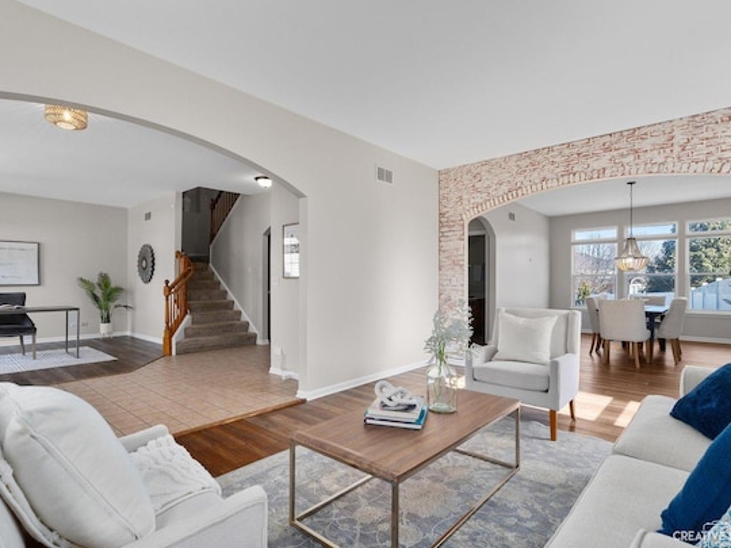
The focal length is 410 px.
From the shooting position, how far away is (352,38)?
285 centimetres

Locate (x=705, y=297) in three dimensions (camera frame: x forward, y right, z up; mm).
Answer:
(8544, 6664, -451)

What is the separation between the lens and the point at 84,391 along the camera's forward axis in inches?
167

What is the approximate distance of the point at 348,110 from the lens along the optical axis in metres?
4.03

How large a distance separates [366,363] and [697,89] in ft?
13.3

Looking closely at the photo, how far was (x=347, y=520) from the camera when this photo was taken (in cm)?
210

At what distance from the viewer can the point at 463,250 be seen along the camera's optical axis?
5936mm

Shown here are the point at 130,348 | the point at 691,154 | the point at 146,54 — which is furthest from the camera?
the point at 130,348

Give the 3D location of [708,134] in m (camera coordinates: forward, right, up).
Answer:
(4.22, 3.32, 1.36)

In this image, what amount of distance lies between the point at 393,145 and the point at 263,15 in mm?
2686

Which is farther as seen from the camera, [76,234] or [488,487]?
[76,234]

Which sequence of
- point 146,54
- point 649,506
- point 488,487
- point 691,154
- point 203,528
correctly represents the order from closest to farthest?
point 203,528, point 649,506, point 488,487, point 146,54, point 691,154

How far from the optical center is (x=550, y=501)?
91.6 inches

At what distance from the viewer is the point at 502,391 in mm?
3502

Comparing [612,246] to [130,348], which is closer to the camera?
[130,348]

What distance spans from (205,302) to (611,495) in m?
7.06

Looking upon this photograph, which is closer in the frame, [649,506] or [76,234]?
[649,506]

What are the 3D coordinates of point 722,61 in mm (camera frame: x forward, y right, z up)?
(3314, 2708, 1621)

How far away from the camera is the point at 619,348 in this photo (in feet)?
25.2

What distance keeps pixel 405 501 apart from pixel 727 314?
353 inches

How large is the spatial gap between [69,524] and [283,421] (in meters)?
2.64

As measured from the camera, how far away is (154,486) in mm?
1394

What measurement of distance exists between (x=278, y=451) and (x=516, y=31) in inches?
131
